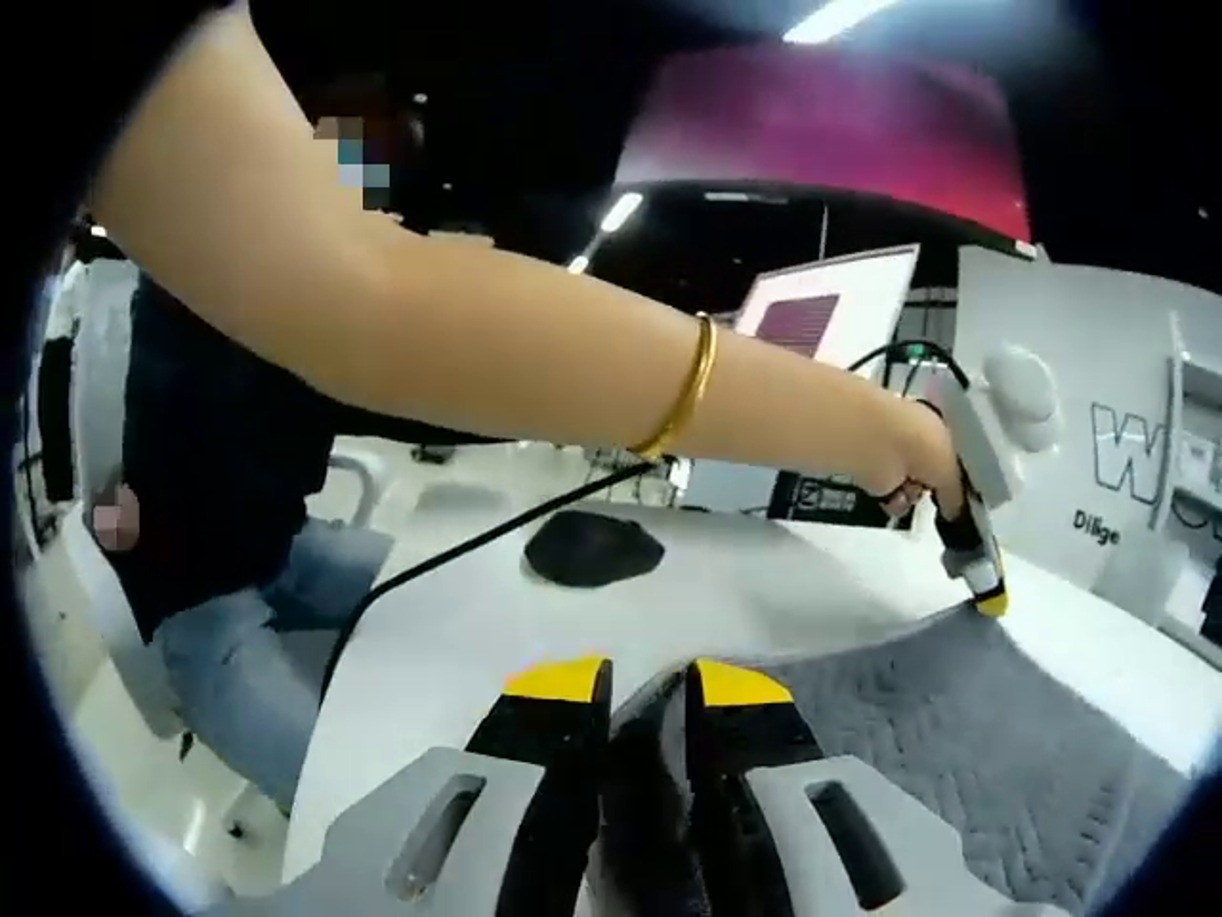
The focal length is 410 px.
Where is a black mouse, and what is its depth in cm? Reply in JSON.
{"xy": [579, 549], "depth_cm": 25.2}
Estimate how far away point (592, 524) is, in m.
0.27
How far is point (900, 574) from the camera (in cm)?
38.2
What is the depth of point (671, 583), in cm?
27.2
